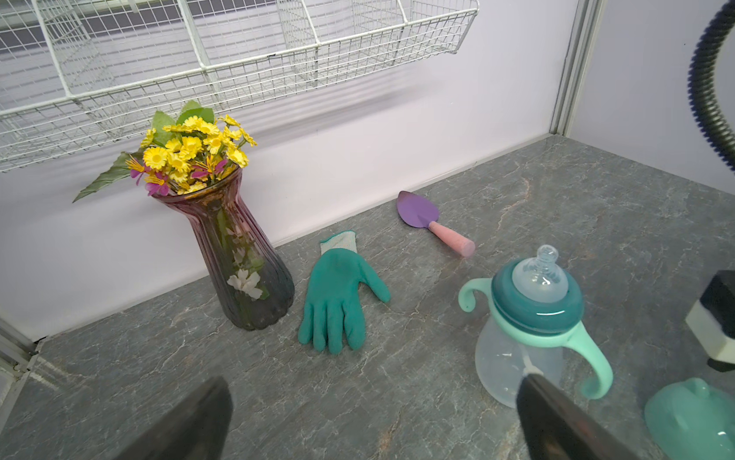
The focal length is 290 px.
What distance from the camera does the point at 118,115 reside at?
0.947 feet

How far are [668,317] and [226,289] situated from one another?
54.8 cm

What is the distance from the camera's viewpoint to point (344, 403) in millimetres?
331

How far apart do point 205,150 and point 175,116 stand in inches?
1.81

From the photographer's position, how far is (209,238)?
13.54 inches

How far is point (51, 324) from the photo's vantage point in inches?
18.98

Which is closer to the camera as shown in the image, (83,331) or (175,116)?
(175,116)

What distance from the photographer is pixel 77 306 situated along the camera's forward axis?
0.487 metres

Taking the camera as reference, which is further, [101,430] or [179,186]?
[101,430]

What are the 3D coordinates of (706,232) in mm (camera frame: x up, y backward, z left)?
(-3, -445, -515)

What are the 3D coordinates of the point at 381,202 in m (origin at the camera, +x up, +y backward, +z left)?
(0.057, -0.641, -0.031)

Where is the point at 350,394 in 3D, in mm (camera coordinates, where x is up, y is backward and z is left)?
(-176, -338, 20)

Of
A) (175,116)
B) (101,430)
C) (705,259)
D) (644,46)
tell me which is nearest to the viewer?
(175,116)

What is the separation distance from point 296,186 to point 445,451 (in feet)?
1.453

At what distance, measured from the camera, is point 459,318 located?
1.289ft

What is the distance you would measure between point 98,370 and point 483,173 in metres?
0.736

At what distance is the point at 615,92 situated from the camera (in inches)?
24.79

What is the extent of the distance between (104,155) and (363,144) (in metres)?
0.401

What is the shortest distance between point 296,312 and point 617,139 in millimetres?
756

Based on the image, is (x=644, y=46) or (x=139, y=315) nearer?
(x=139, y=315)

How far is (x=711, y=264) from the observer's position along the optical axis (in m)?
0.402

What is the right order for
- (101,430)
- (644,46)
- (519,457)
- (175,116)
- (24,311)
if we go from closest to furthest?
1. (519,457)
2. (175,116)
3. (101,430)
4. (24,311)
5. (644,46)

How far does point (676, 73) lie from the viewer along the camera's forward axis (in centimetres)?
53.4
